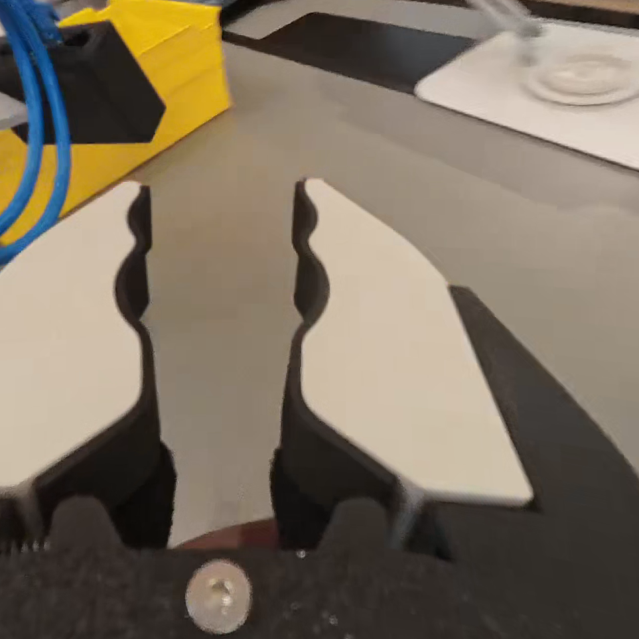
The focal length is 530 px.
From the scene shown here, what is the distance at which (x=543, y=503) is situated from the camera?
0.233ft

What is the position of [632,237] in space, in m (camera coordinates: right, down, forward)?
(0.178, -0.055, 0.348)

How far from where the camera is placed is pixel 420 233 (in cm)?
37.2

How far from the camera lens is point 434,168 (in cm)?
41.5

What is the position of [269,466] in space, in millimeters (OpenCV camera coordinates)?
(-29, 69, 283)

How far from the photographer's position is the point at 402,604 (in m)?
0.06

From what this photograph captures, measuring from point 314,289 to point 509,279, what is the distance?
0.27 meters

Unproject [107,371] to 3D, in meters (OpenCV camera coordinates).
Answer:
(-0.031, 0.007, 0.074)

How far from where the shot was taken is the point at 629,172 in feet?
1.25

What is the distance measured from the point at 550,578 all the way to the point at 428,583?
0.01 metres

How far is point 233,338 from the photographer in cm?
33.6

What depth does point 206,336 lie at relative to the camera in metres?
0.34

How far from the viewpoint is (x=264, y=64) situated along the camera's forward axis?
1.929 ft

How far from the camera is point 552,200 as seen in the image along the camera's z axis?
14.79 inches
